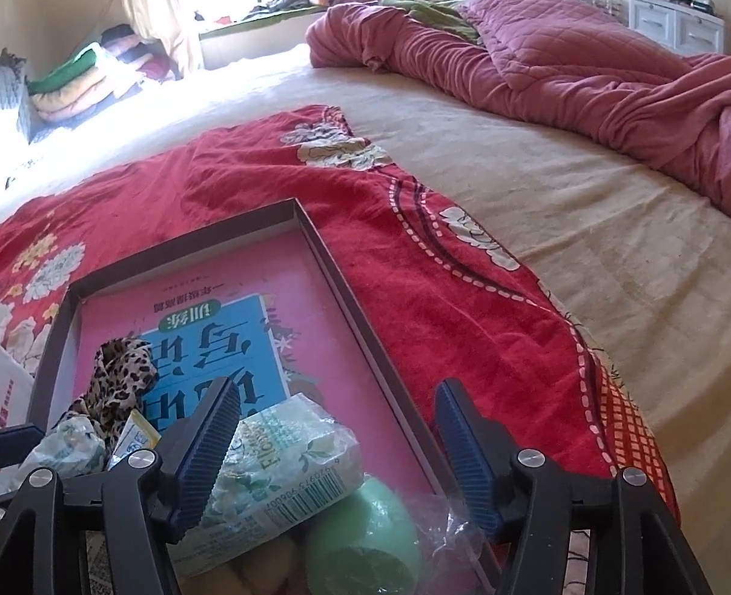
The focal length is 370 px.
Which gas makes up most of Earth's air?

Nitrogen

Can you tell how far the green-printed tissue pack at pixel (281,472) is from the camera?

10.3 cm

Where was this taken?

On a bed in a bedroom

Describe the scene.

A shallow box holding a plastic-wrapped pack, a leopard-print cloth item and a pale green object sits on a patterned red cloth spread over a bed. Dark gripper fingers reach in from the bottom of the view. Behind are a bunched pink quilt, a stack of folded fabrics and bright light from a window.

What is the direct line distance between the green-printed tissue pack at pixel (281,472) and the surface at (399,384)?

7.6 cm

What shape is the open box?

It is a shallow rectangle with low, straight sides.

Let me know the depth of the surface at (205,57).

216.3 cm

Distance from camera: which is greater, the surface at (344,317) or the surface at (354,589)?

The surface at (344,317)

